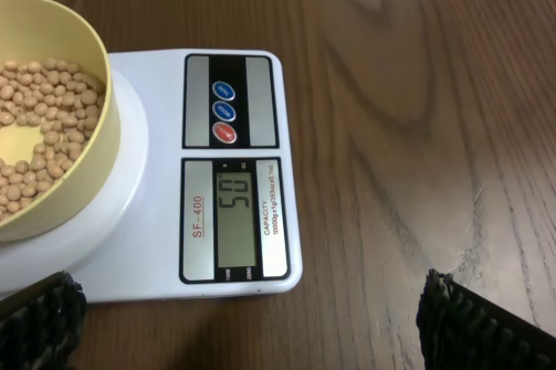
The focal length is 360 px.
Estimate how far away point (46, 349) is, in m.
0.083
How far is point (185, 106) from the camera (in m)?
0.217
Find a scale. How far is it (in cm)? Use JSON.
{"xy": [184, 231], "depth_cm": 18.6}
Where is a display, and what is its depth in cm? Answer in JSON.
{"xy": [235, 253], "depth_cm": 18.4}
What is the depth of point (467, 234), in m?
0.203
